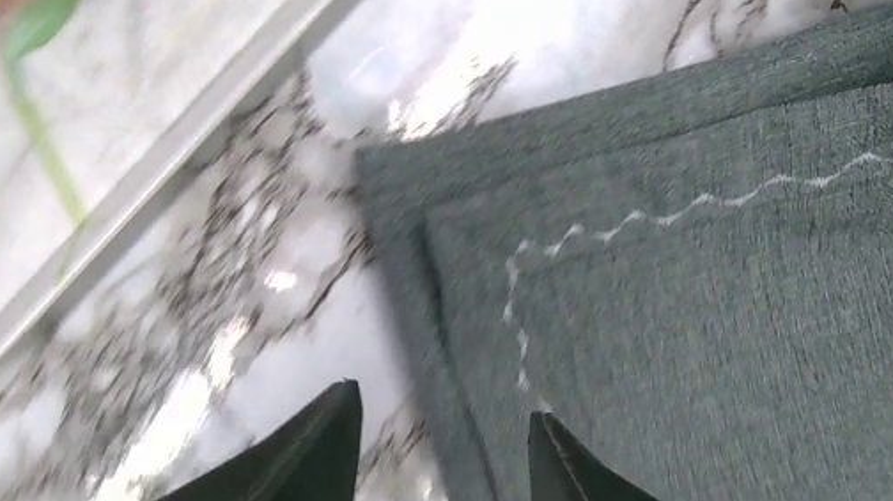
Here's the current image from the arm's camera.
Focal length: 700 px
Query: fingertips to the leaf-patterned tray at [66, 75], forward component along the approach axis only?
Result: About 3.1 inches.
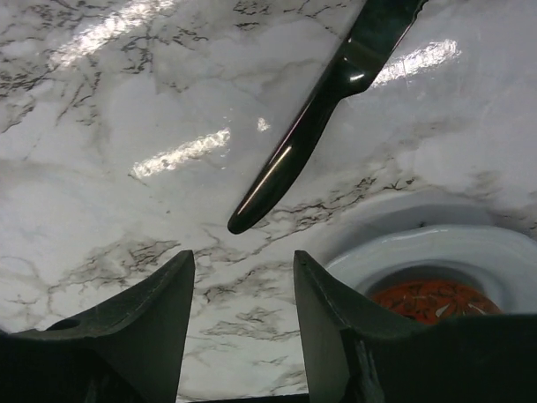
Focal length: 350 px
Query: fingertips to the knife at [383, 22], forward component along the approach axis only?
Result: About 2.2 inches.
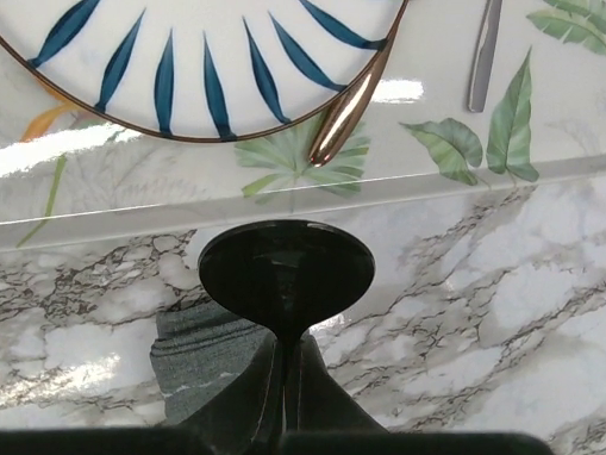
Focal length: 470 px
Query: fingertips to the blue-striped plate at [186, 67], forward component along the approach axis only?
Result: About 5.1 inches.
